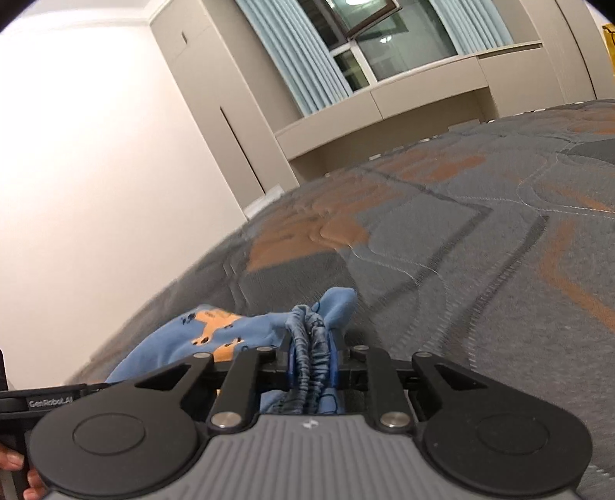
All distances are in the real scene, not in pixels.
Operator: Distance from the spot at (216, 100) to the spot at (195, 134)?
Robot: Approximately 12.0 in
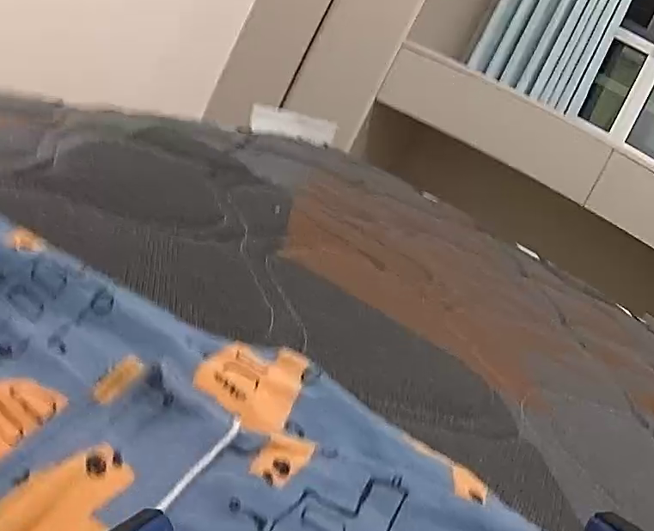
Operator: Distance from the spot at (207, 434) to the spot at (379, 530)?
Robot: Approximately 2.5 in
